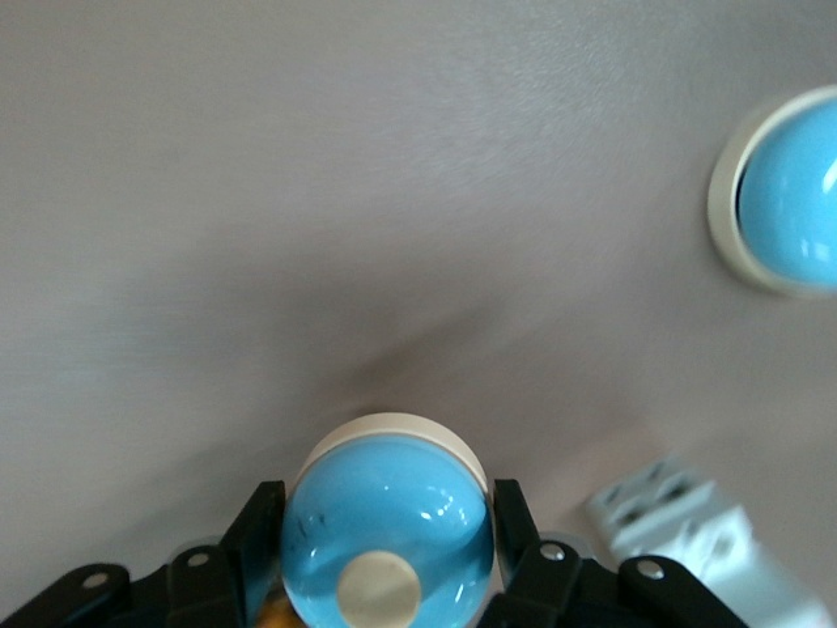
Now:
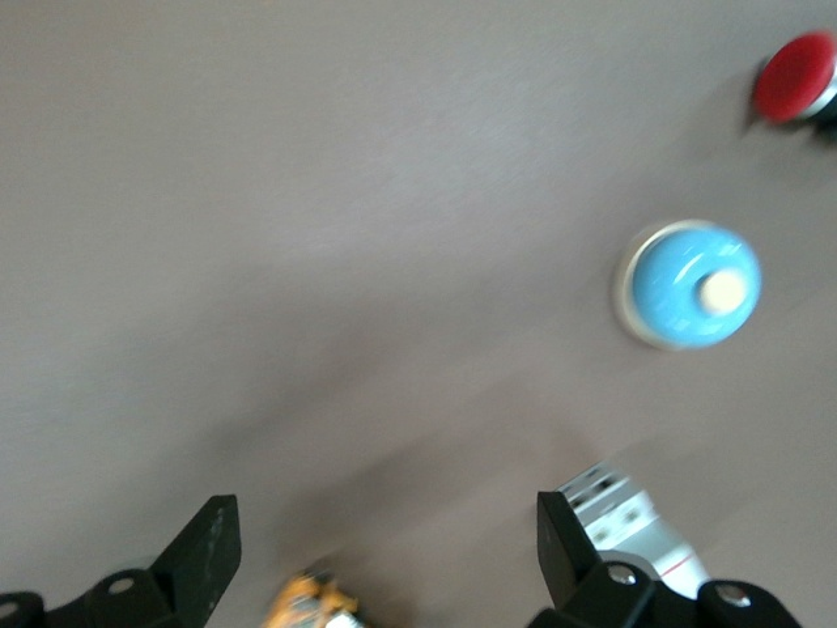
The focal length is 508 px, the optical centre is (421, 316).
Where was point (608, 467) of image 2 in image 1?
[680, 463]
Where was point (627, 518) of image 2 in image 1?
[716, 549]
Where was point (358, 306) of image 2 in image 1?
[324, 217]
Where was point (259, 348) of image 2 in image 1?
[183, 274]
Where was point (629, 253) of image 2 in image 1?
[736, 145]
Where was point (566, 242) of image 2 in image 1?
[639, 127]
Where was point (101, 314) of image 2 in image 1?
out of view
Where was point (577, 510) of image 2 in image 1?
[634, 526]
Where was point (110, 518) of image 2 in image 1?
out of view
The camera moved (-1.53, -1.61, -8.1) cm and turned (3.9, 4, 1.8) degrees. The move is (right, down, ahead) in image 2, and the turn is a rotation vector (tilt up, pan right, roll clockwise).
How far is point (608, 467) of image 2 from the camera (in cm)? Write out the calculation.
Same point in image 1: (680, 463)
Lens distortion: small
With the camera's turn undone = (680, 463) rotated by (-3.9, -4, -1.8) degrees = (647, 488)
Parallax in x = 647 − 608 = 39 px
Pixels from centre = 647 − 421 = 226 px
Depth = (focal length × move right − pixels from centre × move ahead) ÷ parallax = (508 × (-1.53) − 226 × (-8.1)) ÷ 39 = (-777.24 − (-1830.6)) ÷ 39 = 1053.36 ÷ 39 = 27.0 cm
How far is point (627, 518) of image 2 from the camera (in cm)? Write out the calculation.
Same point in image 1: (716, 549)
Lens distortion: small
With the camera's turn undone = (716, 549) rotated by (-3.9, -4, -1.8) degrees = (687, 573)
Parallax in x = 687 − 627 = 60 px
Pixels from centre = 687 − 421 = 266 px
Depth = (focal length × move right − pixels from centre × move ahead) ÷ parallax = (508 × (-1.53) − 266 × (-8.1)) ÷ 60 = (-777.24 − (-2154.6)) ÷ 60 = 1377.36 ÷ 60 = 23.0 cm
